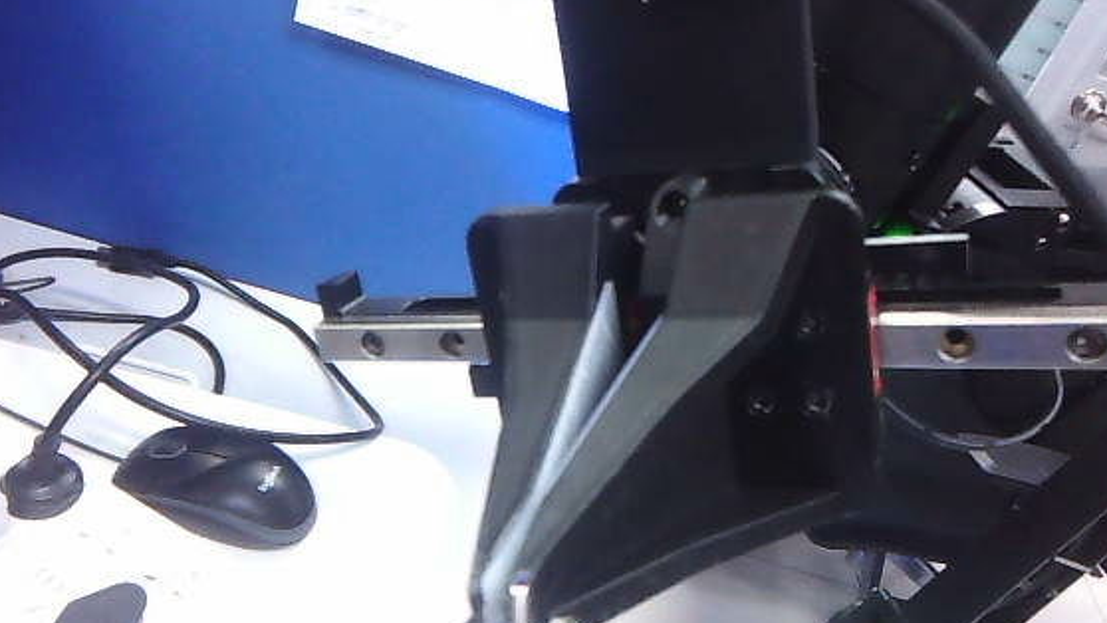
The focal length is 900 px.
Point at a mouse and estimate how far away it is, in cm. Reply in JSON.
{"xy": [227, 487], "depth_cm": 49.2}
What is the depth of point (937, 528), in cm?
128.3
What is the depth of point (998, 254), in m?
0.268
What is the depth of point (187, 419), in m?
0.522
